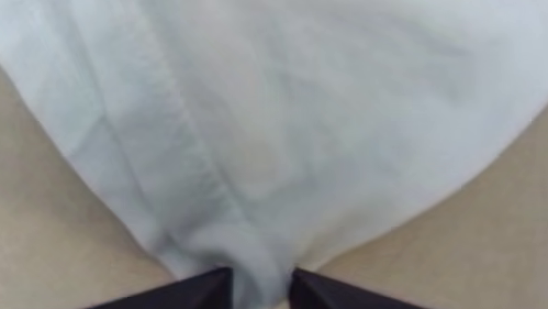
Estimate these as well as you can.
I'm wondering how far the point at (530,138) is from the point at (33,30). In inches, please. 7.3 inches
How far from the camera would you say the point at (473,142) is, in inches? 4.9 inches
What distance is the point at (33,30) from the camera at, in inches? 3.6 inches
